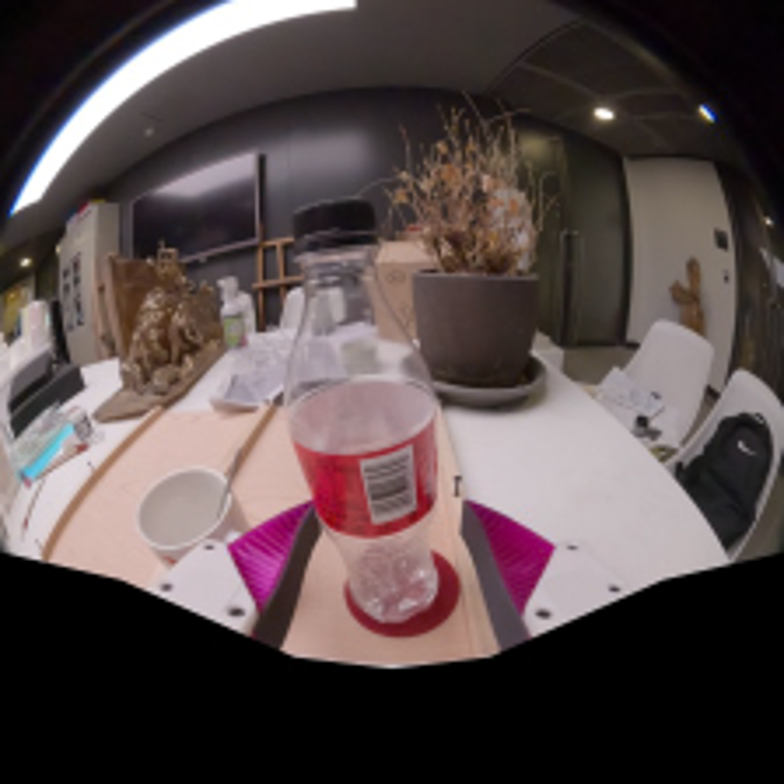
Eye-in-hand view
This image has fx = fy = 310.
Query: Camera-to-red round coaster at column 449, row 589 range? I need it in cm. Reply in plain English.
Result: The red round coaster at column 449, row 589 sits 19.6cm from the camera.
